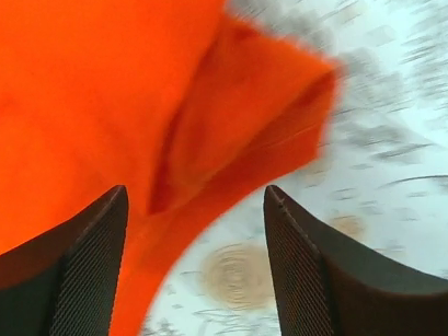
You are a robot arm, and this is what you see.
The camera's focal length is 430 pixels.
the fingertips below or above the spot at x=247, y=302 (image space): above
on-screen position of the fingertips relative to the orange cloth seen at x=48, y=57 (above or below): below
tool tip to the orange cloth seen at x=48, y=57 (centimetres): 9
